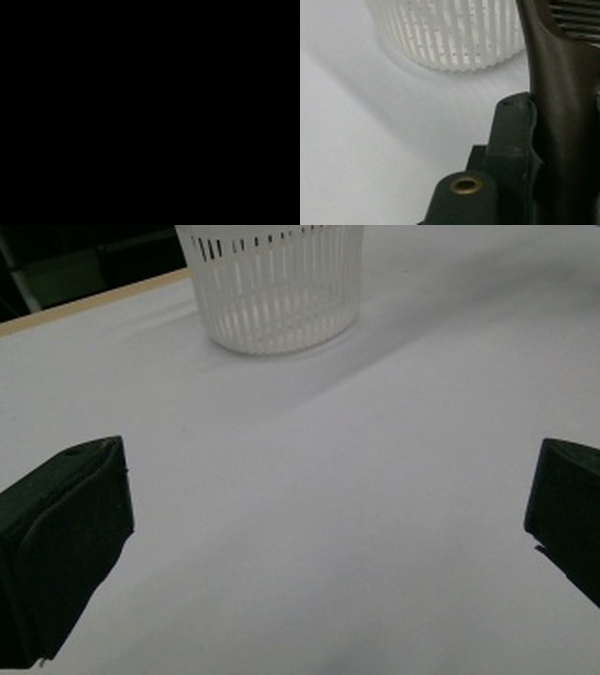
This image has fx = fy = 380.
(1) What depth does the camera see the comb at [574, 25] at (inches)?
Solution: 3.2
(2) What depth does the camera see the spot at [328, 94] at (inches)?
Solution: 10.4
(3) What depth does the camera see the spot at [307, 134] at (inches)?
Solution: 9.8
